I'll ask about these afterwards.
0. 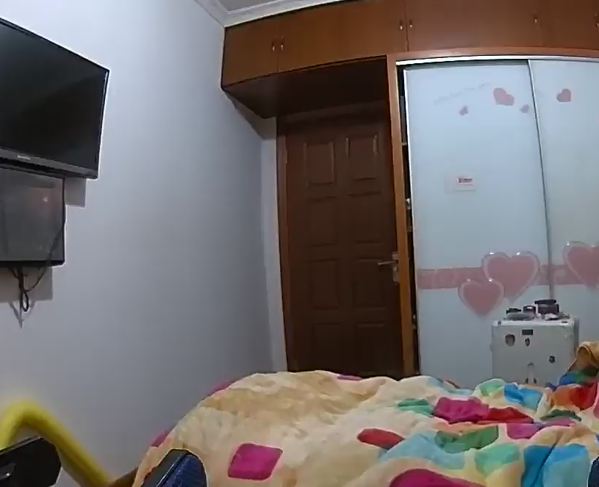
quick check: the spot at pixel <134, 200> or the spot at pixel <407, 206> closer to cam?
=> the spot at pixel <134, 200>
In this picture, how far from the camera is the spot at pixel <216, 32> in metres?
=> 2.58 m
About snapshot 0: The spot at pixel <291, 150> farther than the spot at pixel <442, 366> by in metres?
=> 1.05 m
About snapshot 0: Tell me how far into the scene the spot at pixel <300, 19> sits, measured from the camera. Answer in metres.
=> 2.51 m
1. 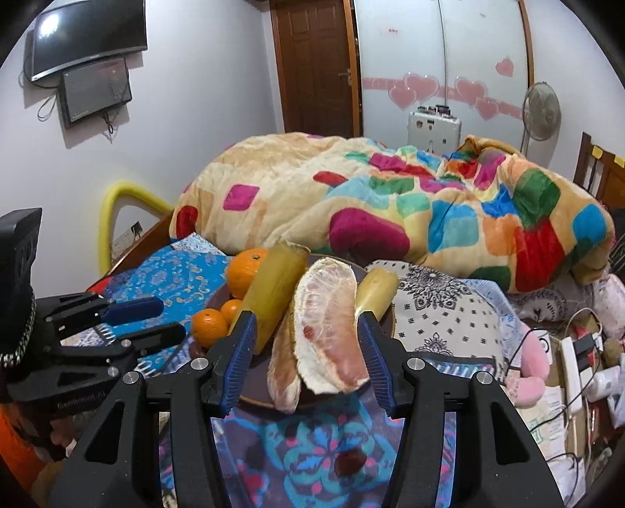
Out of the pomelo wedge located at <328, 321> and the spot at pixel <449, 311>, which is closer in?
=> the pomelo wedge located at <328, 321>
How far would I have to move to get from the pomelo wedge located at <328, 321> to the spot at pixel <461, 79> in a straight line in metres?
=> 2.05 m
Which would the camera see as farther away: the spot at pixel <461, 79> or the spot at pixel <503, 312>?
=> the spot at pixel <461, 79>
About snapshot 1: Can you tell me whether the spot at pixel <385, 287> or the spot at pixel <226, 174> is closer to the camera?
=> the spot at pixel <385, 287>
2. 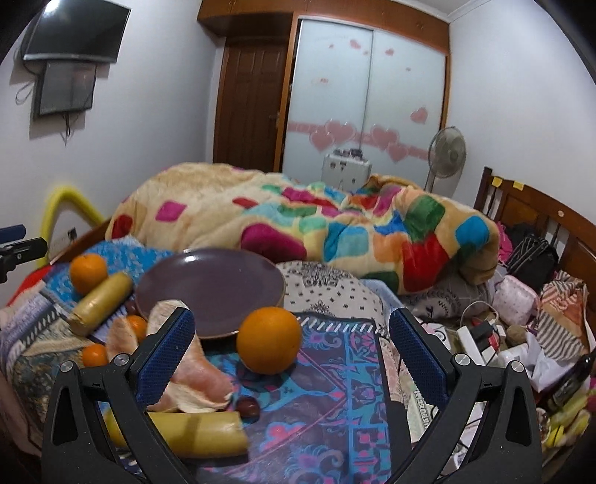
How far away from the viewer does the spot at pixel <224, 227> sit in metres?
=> 0.54 m
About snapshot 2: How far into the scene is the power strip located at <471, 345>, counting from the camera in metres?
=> 0.39 m
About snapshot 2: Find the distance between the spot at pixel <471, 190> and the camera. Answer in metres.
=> 1.30 m
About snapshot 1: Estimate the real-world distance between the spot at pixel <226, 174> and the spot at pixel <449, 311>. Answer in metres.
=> 0.66 m
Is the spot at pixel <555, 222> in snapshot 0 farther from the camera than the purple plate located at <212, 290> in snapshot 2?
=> yep
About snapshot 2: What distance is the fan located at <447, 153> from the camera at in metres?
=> 1.30 m
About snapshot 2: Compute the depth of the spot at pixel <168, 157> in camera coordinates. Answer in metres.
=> 1.82 m
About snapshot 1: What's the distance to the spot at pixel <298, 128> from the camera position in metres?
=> 2.45 m
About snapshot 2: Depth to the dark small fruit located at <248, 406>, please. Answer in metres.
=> 0.15 m
